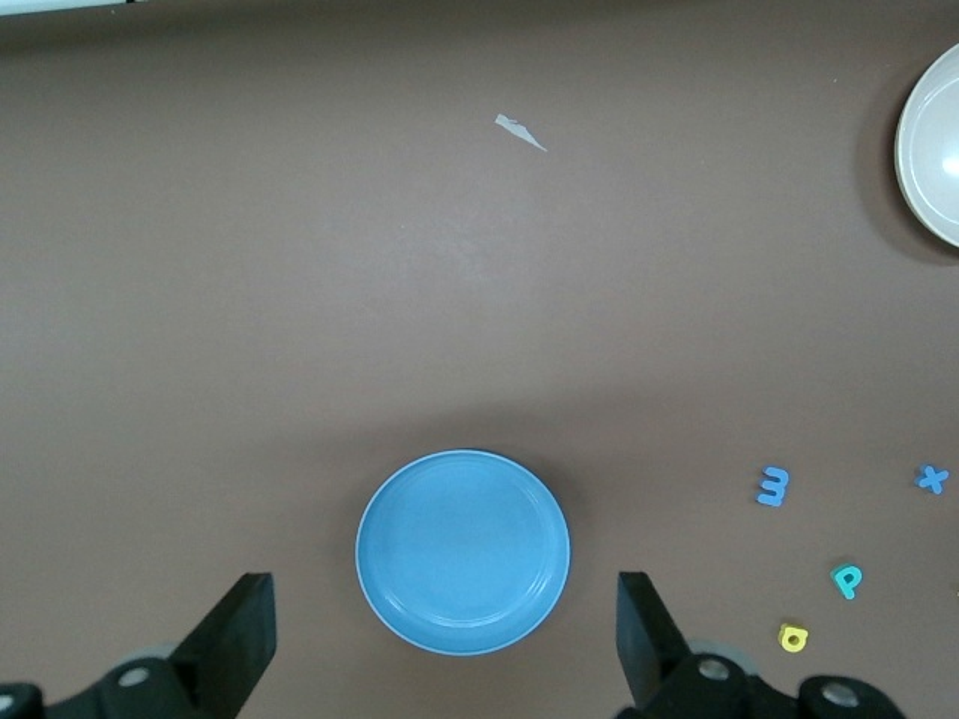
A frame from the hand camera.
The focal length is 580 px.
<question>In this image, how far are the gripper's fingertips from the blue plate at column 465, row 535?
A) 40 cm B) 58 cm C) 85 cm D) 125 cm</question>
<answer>A</answer>
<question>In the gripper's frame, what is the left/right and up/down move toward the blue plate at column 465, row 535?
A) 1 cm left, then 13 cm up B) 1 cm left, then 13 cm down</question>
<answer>B</answer>
